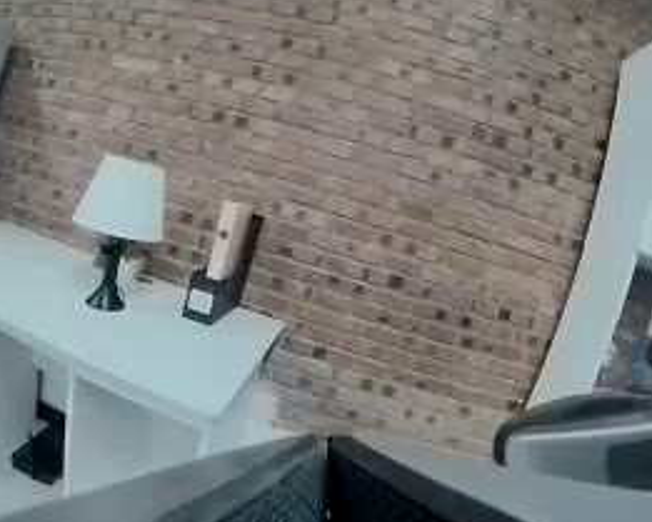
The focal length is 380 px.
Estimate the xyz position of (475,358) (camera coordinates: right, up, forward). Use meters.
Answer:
(0.484, -0.317, 1.161)

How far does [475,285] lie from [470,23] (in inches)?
33.29

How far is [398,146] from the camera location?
3.653 feet

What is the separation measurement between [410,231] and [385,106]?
0.393m

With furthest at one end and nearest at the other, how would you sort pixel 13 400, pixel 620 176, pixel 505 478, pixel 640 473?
pixel 13 400, pixel 620 176, pixel 640 473, pixel 505 478

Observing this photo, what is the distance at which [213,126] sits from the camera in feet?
3.769

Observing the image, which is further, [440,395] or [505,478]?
[440,395]

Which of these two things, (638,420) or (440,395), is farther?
(440,395)

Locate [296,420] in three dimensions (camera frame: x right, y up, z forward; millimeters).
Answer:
(-100, -545, 1228)

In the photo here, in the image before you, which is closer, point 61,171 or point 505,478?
point 505,478

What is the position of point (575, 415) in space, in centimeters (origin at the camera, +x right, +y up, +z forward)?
(13.4, -8.3, 17.4)

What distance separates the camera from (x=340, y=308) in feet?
3.862

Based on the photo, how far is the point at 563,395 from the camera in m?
0.941

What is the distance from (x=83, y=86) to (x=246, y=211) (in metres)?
0.848

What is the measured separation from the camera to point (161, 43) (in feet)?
3.715

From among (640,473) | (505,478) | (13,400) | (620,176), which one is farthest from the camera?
(13,400)

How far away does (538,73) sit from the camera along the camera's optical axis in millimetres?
1055

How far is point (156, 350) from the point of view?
0.738m

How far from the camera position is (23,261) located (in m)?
0.934

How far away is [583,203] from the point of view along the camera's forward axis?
1086 mm

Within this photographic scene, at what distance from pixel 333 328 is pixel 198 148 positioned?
2.383 feet

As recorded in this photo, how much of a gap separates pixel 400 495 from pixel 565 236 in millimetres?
1277

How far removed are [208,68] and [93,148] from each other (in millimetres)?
504
